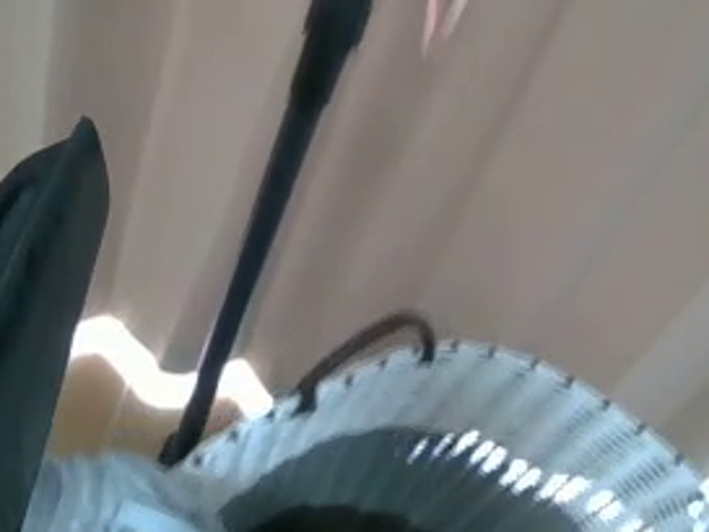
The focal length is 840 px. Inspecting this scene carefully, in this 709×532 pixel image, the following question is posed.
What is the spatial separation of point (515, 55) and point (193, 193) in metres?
0.402

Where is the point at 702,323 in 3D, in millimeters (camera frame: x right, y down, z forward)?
(412, 66, 1000)

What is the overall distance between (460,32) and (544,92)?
0.119 metres

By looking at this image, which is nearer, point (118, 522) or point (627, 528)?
point (118, 522)

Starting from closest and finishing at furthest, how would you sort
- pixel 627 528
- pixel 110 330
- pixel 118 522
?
pixel 118 522, pixel 627 528, pixel 110 330

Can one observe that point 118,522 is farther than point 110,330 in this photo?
No

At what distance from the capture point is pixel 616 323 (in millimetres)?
1055

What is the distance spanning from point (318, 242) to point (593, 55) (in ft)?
1.309

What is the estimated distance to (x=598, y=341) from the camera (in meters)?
1.075

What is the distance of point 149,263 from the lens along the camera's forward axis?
1081 millimetres

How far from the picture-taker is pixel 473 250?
3.472 feet

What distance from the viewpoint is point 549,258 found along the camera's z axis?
3.493 feet

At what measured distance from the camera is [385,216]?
101.7 cm

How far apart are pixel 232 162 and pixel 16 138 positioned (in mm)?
234

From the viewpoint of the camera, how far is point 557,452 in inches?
33.16

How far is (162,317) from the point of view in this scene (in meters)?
1.150

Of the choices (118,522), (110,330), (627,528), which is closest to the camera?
(118,522)

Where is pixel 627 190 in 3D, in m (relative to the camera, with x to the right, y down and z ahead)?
(0.319, -0.088, 0.978)

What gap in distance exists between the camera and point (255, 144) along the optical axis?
929mm

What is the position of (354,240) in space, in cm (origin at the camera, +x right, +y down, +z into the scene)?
(0.2, -3.3, 104.7)

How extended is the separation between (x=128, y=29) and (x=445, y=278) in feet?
1.645

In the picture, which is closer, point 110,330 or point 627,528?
point 627,528

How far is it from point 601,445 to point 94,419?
597 mm
